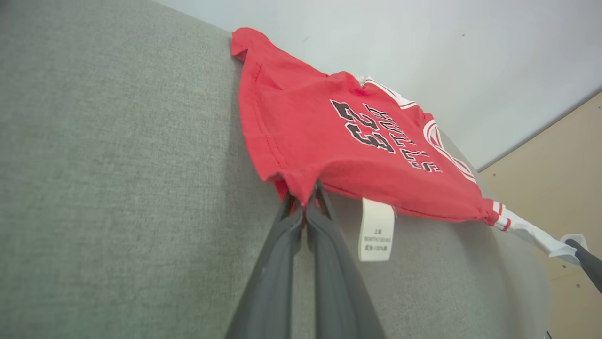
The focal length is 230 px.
Prompt: checking depth order, pixel column 470, row 84 or pixel column 122, row 136 nearer the camera?
Response: Pixel column 122, row 136.

Prompt: Which one is farther, camera-wise: pixel column 498, row 171 or pixel column 226, row 32?
Response: Pixel column 498, row 171.

Prompt: Find the distance between pixel column 522, row 151 and the camera. Give it in centimeters.
Response: 102.7 cm.

Prompt: How far would I have to move to get from pixel column 164, row 29 to pixel column 522, row 151 in a straight line? Give it in centimeters.
Response: 140.8 cm.

Prompt: Camera-to-pixel column 164, row 29 range? Give it in centimeters.
Response: 23.4 cm.

